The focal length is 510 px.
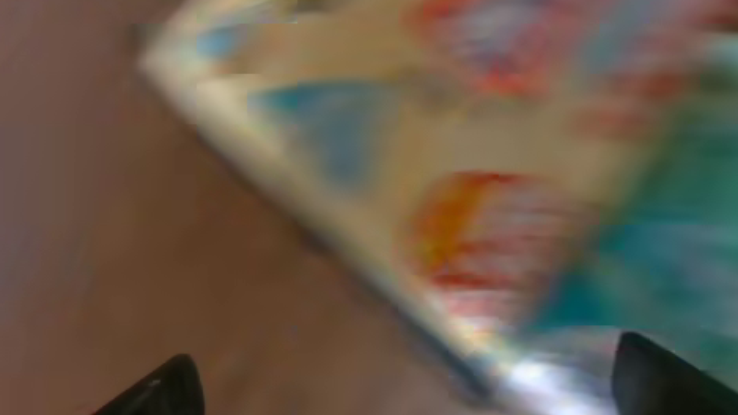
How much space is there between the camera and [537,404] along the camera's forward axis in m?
0.153

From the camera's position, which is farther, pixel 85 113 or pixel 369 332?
pixel 85 113

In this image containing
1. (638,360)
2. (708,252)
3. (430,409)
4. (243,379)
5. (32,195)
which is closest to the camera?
(638,360)

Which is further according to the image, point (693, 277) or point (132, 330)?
point (132, 330)

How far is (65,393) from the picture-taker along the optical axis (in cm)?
22.4

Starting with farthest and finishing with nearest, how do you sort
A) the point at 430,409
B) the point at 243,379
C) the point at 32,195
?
the point at 32,195 > the point at 243,379 > the point at 430,409

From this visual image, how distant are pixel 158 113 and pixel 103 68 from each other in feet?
0.104

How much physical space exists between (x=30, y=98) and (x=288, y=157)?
15.1 centimetres

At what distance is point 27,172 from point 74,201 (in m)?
0.028

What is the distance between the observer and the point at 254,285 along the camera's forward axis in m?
0.185

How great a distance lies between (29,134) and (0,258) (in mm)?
58

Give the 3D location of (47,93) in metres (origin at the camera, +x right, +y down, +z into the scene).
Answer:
(-0.130, -0.046, 0.211)

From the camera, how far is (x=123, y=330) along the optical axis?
20.9 centimetres

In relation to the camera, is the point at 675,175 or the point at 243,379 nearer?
the point at 675,175

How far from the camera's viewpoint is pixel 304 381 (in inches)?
7.13

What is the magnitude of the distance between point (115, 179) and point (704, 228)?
202 millimetres

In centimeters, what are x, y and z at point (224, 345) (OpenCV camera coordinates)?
(-5.3, 5.1, 19.2)

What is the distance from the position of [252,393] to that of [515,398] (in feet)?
0.310

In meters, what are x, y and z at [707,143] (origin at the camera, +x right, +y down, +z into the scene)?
(0.090, -0.017, 0.130)

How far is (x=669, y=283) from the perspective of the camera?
0.136 m

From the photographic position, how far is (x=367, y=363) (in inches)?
6.76

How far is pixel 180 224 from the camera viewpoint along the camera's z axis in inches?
7.64

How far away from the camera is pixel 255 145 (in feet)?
0.421
